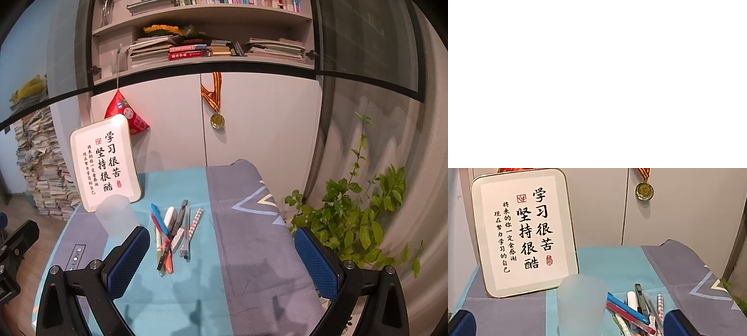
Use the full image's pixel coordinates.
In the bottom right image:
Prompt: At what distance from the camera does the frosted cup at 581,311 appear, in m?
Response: 0.284

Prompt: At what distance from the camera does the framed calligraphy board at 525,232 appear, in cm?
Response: 42.8

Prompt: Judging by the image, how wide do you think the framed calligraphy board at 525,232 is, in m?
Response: 0.191

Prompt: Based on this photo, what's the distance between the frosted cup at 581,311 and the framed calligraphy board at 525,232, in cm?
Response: 20.9

